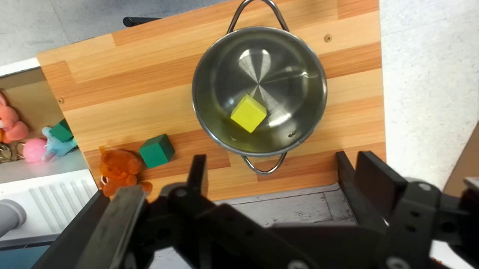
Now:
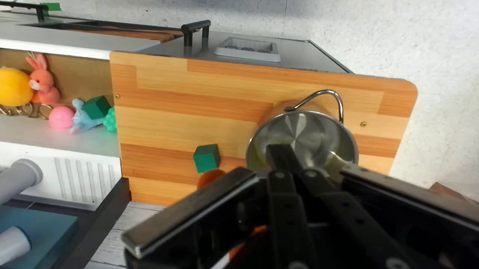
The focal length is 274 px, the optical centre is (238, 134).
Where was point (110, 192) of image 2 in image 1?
[85, 207]
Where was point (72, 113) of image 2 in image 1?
[44, 142]
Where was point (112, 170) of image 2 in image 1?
[86, 185]
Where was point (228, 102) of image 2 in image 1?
[170, 67]
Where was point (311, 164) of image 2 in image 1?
[285, 106]
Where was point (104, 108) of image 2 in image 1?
hidden
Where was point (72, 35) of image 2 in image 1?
hidden
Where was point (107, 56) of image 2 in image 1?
[38, 61]
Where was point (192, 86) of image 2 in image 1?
[127, 61]
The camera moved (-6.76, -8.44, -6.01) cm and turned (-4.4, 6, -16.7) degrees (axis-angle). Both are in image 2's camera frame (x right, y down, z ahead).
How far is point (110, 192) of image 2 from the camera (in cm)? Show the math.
Same point in image 1: (85, 207)
Lens distortion: small
Without the rotation = (85, 207) rotated by (4.4, -6, 16.7) degrees = (35, 136)
Parallax in x = 35 - 110 = -75 px
Pixels from centre = 35 - 238 = -203 px
Depth = (focal length * move right - pixels from centre * move ahead) / parallax = (274 * (-6.76) - (-203) * (-6.01)) / (-75) = (-1852.24 - 1220.03) / (-75) = -3072.27 / (-75) = 41.0 cm
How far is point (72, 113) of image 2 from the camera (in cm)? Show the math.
Same point in image 1: (44, 142)
Lens distortion: small
Without the rotation = (44, 142) rotated by (4.4, -6, 16.7) degrees = (5, 55)
Parallax in x = 5 - 72 = -67 px
Pixels from centre = 5 - 238 = -233 px
Depth = (focal length * move right - pixels from centre * move ahead) / parallax = (274 * (-6.76) - (-233) * (-6.01)) / (-67) = (-1852.24 - 1400.33) / (-67) = -3252.57 / (-67) = 48.5 cm
